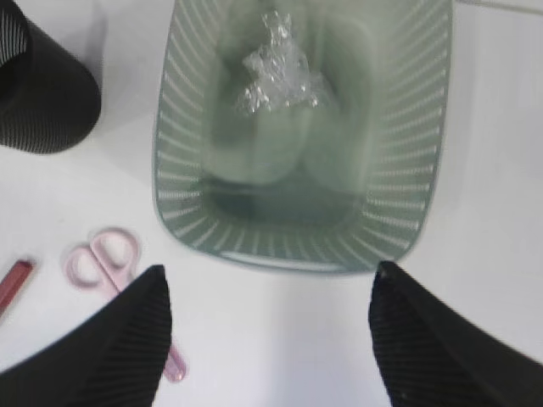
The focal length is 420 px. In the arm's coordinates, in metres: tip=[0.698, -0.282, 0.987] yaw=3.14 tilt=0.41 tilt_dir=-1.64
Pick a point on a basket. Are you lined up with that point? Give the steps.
Basket: pixel (298, 247)
Spot straight below the gripper: (257, 218)
Gap right in the image: about 0.024 m
Gap up in the image: about -0.015 m
Image right, in the arm's axes = (cos(yaw), sin(yaw)) = (cos(3.14), sin(3.14)) = (-1.000, 0.002)
Image up, in the arm's axes = (-sin(yaw), cos(yaw)) = (-0.002, -1.000)
Move = gap right * image right + gap up * image up = 0.024 * (-1.000, 0.002) + (-0.015) * (-0.002, -1.000) = (-0.024, 0.015) m
New position = tip + move = (0.698, -0.282) + (-0.024, 0.015) = (0.674, -0.267) m
Distance to move = sqrt((-0.024)^2 + 0.015^2) = 0.028 m
Lined up (within 0.02 m)? 0.028 >= 0.02, so no
